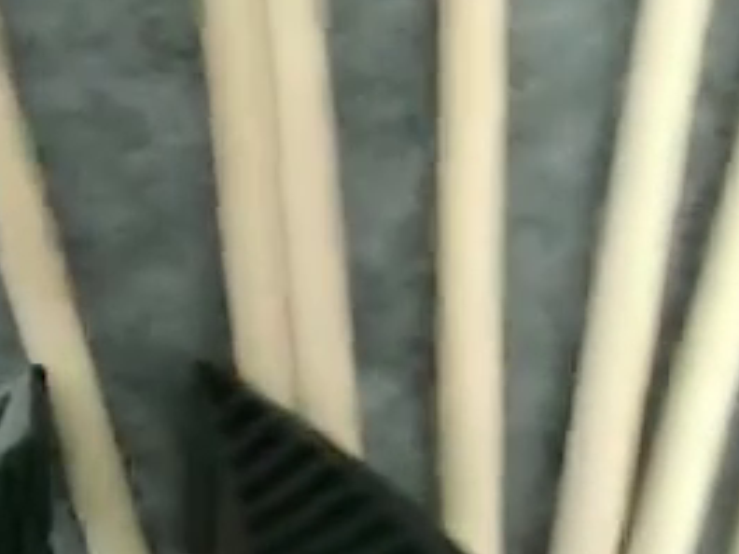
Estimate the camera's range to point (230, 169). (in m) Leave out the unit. 0.124
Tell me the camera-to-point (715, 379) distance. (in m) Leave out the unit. 0.138
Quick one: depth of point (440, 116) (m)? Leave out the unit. 0.127
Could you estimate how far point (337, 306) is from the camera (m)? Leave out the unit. 0.129
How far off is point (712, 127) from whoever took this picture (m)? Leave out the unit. 0.133
